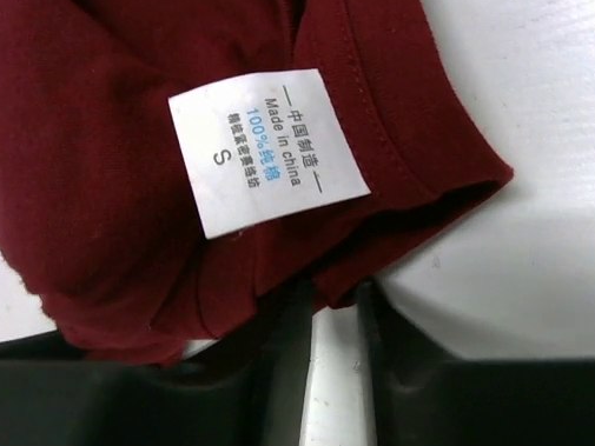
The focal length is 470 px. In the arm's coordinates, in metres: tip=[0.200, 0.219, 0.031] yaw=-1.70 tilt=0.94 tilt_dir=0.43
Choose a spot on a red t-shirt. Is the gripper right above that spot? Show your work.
Red t-shirt: pixel (93, 30)
Spot straight below the gripper: (334, 282)
Gap right in the image: about -0.044 m
Gap up in the image: about 0.074 m
Image right, in the arm's axes = (cos(yaw), sin(yaw)) = (cos(-1.70), sin(-1.70)) = (-0.129, -0.992)
Image up, in the arm's axes = (-sin(yaw), cos(yaw)) = (0.992, -0.129)
Move = gap right * image right + gap up * image up = -0.044 * (-0.129, -0.992) + 0.074 * (0.992, -0.129) = (0.079, 0.034) m
Target = tip + move = (0.200, 0.219) + (0.079, 0.034) = (0.279, 0.253) m
Length of the move = sqrt(0.079^2 + 0.034^2) = 0.086 m
Lined up (within 0.02 m)? 0.086 >= 0.02, so no
